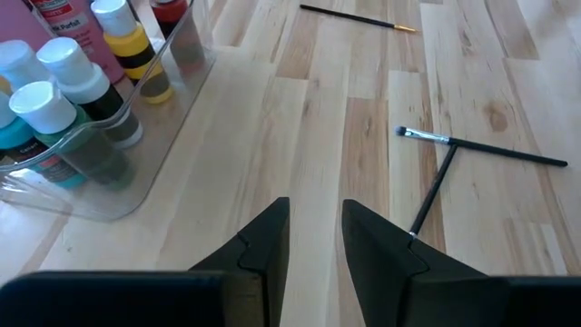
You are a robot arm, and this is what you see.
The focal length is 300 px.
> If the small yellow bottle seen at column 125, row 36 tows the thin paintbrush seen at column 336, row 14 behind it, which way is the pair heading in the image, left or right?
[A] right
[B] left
B
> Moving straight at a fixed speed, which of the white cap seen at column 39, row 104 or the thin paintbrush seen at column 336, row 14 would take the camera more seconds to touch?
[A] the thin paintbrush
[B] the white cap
A
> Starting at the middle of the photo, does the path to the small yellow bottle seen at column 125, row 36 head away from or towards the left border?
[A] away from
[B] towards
B
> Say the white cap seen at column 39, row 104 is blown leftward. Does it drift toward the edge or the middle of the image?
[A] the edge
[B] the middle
A
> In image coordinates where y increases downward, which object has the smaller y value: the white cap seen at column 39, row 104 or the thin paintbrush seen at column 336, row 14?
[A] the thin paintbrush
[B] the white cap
A
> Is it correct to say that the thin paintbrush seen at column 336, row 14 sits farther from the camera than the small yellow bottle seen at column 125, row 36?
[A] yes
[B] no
A
